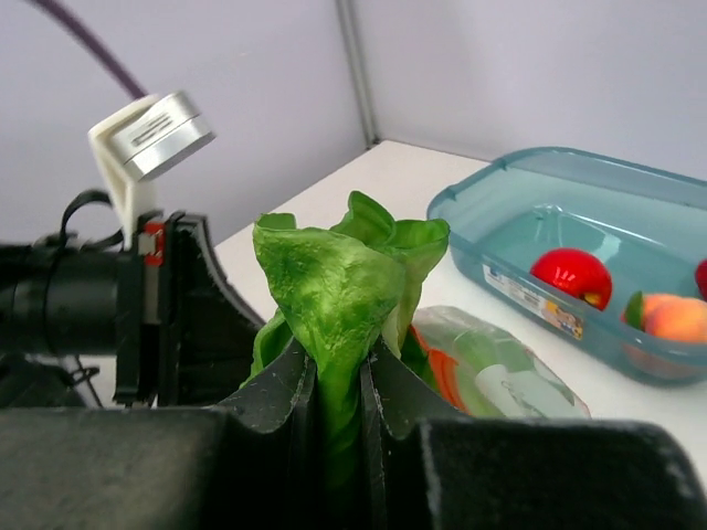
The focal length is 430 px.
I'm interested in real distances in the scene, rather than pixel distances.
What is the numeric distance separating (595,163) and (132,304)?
57.3 centimetres

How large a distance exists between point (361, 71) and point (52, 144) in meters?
0.584

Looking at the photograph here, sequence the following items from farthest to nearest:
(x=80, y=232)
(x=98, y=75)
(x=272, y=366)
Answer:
1. (x=80, y=232)
2. (x=98, y=75)
3. (x=272, y=366)

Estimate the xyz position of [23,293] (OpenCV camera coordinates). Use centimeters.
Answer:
(-15.3, 1.1, 19.9)

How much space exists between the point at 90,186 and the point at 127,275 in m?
0.559

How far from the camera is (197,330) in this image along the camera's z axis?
0.226 meters

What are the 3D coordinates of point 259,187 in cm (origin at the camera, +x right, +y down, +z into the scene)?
(-18.6, -16.1, 85.6)

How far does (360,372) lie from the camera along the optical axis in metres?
0.098

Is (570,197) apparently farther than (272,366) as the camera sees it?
Yes

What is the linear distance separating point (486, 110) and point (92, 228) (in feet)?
2.230

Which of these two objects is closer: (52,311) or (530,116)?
(52,311)

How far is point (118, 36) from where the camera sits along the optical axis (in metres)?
0.617

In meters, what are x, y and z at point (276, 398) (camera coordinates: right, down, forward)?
(-0.014, 0.024, 0.082)

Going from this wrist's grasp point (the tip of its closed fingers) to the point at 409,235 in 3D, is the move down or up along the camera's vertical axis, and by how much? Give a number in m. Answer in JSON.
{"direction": "up", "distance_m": 0.032}

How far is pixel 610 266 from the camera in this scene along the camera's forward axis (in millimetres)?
518

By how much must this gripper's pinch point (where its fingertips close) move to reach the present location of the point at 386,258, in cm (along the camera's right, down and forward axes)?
(1.1, -2.2, -4.8)

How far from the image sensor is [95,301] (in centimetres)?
20.5

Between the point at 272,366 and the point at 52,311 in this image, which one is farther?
the point at 52,311

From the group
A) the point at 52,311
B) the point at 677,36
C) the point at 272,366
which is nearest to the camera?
the point at 272,366

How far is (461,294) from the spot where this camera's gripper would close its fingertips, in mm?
412

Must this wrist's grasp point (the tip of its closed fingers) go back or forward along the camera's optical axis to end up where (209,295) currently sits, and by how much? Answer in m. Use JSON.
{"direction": "forward", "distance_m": 0.072}

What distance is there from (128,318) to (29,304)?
4.5 centimetres

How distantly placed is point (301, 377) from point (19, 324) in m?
0.179

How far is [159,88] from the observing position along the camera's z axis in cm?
67.5

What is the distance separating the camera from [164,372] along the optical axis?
0.720ft

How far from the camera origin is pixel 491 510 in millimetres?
30

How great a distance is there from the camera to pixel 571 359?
433 millimetres
